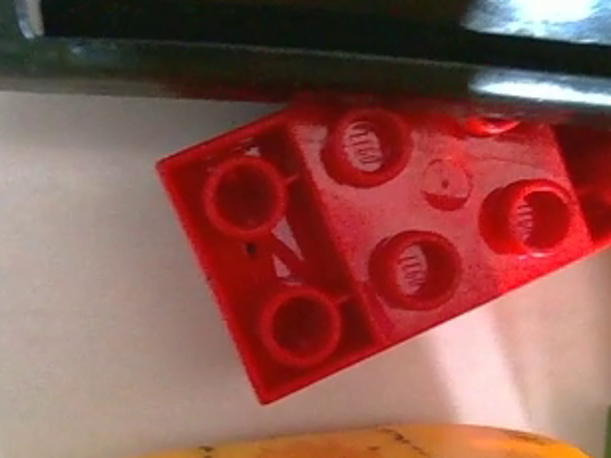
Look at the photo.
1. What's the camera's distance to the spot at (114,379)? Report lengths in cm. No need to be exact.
Around 11 centimetres
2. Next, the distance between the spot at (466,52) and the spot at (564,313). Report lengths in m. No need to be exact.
Around 0.05 metres
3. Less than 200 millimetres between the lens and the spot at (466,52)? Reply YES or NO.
YES
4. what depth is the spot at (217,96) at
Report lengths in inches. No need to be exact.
Around 3 inches
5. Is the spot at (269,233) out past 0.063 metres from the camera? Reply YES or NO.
YES
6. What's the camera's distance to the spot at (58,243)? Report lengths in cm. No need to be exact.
Around 11 centimetres
